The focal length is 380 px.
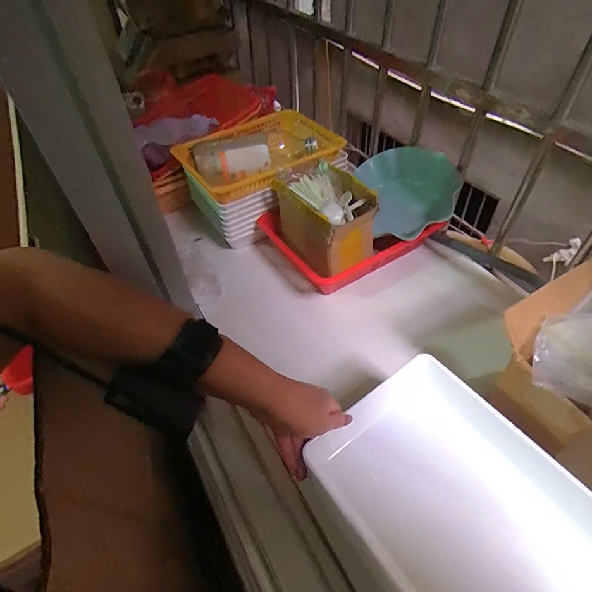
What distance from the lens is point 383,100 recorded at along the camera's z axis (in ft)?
3.00

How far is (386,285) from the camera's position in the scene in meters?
0.70

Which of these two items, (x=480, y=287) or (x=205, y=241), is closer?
(x=480, y=287)

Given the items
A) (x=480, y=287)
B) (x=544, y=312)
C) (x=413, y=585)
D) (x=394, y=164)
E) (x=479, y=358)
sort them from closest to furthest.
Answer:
(x=413, y=585) < (x=544, y=312) < (x=479, y=358) < (x=480, y=287) < (x=394, y=164)

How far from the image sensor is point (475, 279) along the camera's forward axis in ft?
2.30

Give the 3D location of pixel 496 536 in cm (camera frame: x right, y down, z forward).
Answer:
(21.4, 25.5, 41.0)

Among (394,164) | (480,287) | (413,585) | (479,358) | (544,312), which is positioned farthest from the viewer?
(394,164)

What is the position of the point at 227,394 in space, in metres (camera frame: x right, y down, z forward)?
(-0.060, 0.085, 0.334)

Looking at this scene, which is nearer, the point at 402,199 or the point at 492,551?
the point at 492,551

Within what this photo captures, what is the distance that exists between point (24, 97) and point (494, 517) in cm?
54.7

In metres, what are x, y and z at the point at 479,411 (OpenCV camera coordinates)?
(0.214, 0.135, 0.449)

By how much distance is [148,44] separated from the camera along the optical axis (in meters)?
1.12

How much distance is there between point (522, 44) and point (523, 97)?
8.0cm

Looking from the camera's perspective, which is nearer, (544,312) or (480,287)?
(544,312)

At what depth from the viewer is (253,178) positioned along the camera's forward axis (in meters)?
0.70

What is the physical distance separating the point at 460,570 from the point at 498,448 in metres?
0.13

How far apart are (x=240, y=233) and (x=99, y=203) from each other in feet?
1.12

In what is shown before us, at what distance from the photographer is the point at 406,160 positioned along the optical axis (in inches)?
29.90

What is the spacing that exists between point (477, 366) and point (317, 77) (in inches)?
30.50

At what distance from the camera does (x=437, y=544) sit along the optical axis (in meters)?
0.42

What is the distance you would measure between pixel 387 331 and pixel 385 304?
0.06 metres

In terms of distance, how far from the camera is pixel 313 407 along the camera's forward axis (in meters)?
0.38

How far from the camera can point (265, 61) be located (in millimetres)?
1221
